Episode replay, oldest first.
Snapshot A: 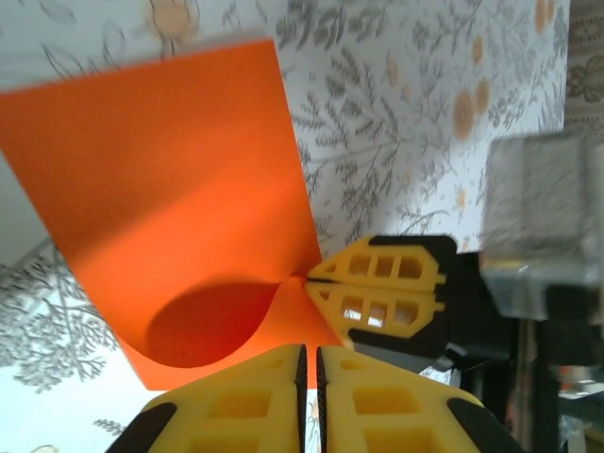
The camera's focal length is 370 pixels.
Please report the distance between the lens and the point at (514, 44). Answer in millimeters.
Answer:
353 mm.
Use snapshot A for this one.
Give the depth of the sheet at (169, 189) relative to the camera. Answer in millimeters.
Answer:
128 mm.
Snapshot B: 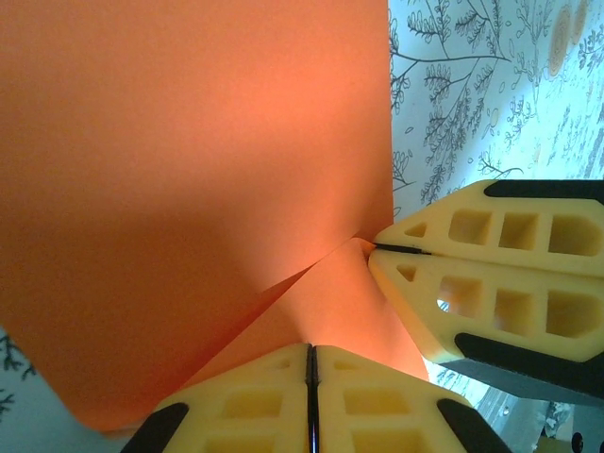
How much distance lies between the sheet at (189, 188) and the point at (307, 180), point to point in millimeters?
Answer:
32 mm.
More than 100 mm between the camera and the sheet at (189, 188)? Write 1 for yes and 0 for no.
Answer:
0
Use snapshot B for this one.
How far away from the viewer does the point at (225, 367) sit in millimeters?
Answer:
84 mm.
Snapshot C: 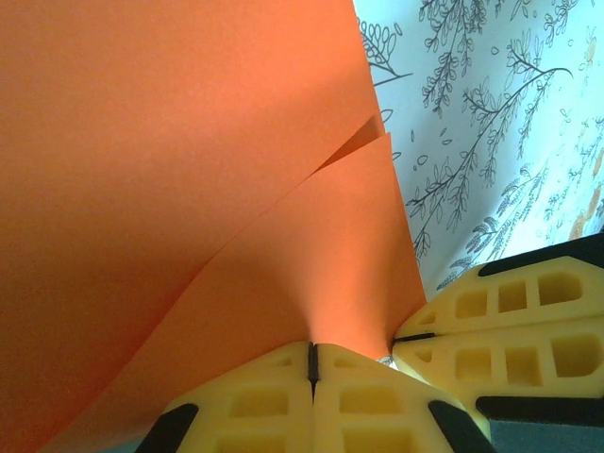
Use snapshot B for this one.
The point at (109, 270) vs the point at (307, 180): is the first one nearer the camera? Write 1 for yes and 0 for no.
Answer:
1
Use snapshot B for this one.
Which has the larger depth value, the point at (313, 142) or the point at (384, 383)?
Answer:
The point at (313, 142).
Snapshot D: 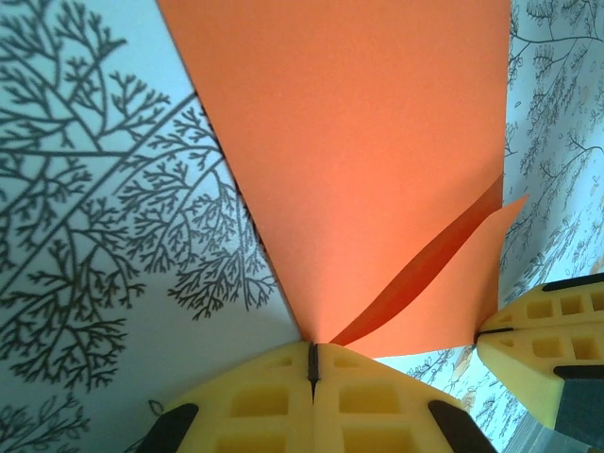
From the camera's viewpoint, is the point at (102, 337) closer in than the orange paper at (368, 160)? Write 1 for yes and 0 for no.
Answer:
1
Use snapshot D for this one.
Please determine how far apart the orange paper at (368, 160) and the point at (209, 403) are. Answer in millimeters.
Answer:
63 mm.
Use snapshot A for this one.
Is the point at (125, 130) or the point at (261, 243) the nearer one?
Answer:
The point at (125, 130).
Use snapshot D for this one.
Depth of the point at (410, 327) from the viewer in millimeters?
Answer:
126 mm.
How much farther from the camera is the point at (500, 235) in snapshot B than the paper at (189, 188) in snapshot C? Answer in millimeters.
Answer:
34 mm.
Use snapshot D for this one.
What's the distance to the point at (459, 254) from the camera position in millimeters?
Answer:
136 mm.
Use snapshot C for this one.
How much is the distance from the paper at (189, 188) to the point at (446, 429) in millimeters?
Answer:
56 mm.
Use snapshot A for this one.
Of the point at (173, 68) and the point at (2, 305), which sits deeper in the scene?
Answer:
The point at (173, 68).
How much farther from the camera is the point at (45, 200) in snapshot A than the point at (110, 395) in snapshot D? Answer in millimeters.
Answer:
40 mm.
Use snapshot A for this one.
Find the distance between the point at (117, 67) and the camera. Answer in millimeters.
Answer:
112 mm.
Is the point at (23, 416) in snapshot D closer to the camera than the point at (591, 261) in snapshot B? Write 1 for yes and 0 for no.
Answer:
1
